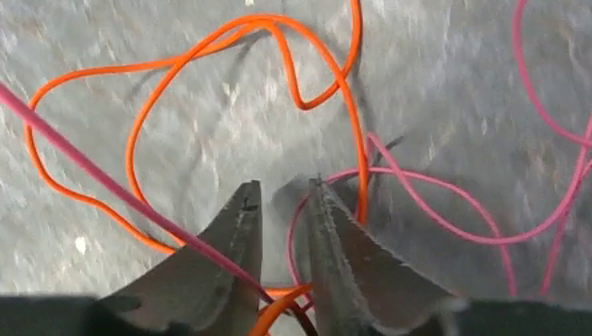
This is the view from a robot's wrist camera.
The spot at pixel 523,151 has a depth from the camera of 14 centimeters.
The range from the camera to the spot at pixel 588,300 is 13 centimeters.
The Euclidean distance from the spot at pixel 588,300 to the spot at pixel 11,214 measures 18 centimeters.
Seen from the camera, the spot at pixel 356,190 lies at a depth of 15 centimeters.
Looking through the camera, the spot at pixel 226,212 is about 12 centimeters away.
